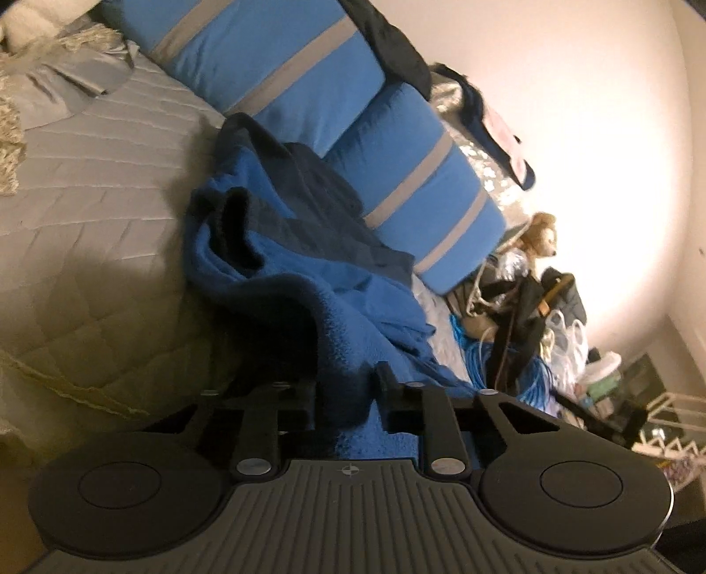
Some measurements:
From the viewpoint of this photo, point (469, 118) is 69.5 cm away.
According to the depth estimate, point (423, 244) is 77.6 cm from the camera.
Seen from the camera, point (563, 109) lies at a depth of 83.7 cm.
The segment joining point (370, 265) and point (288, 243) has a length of 19.9 cm.
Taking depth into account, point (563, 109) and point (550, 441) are 124.0 cm apart.
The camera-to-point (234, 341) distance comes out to 25.9 cm.
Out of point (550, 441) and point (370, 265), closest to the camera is point (550, 441).
